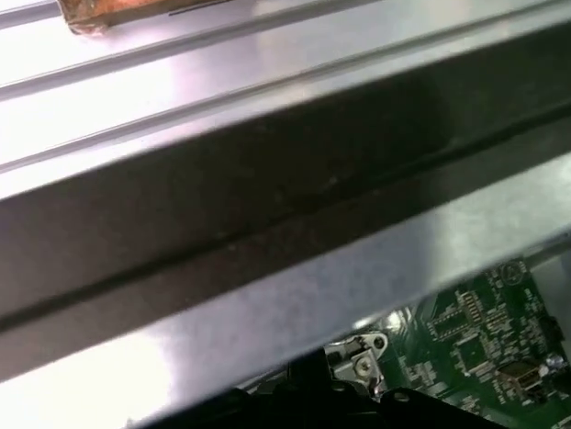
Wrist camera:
(1) whats closer to the camera the point at column 438, row 414 or the point at column 556, row 314
Return JSON.
Solution: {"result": "point at column 438, row 414"}
(2) whats closer to the camera the point at column 380, row 356 or the point at column 198, row 50
Return JSON.
Solution: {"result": "point at column 380, row 356"}
(3) Find the distance between the point at column 550, row 412 and the camera. Report lengths in cm. Return JSON.
Solution: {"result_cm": 18.8}
(4) I'd like to know the distance between the point at column 198, row 50 and the point at column 556, row 314. Report lengths in cm. Return JSON.
Solution: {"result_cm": 25.9}
(5) At what distance from the camera does the point at column 269, row 46 appear, in cm? Return JSON.
Solution: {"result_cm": 21.5}
